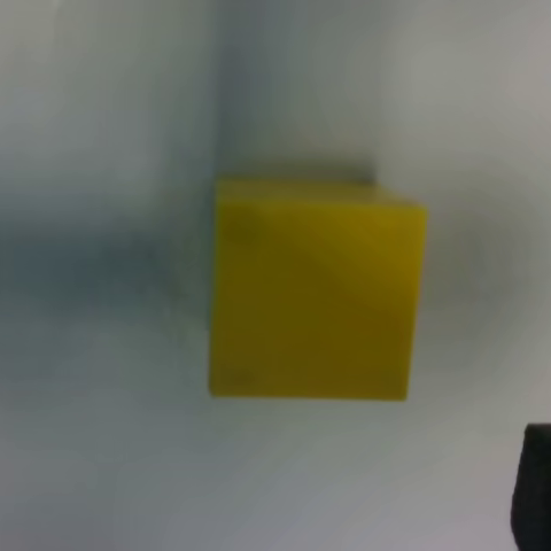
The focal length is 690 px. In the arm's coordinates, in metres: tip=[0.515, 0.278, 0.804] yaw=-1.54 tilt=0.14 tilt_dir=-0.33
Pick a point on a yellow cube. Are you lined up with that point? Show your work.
Yellow cube: at (317, 301)
Going straight down, the gripper lands at: (253, 412)
Error right in the image ≈ 0.012 m
Error up in the image ≈ 0.023 m
Image right, in the arm's axes = (cos(yaw), sin(yaw)) = (cos(-1.54), sin(-1.54)) = (0.031, -1.000)
Image up, in the arm's axes = (-sin(yaw), cos(yaw)) = (1.000, 0.031)
Move = error right × image right + error up × image up = 0.012 × (0.031, -1.000) + 0.023 × (1.000, 0.031) = (0.023, -0.011) m
New position = tip + move = (0.515, 0.278) + (0.023, -0.011) = (0.538, 0.267) m
Length of the move = √(0.023² + (-0.011)²) = 0.025 m
Lined up (within 0.02 m)? 0.025 ≥ 0.02, so no
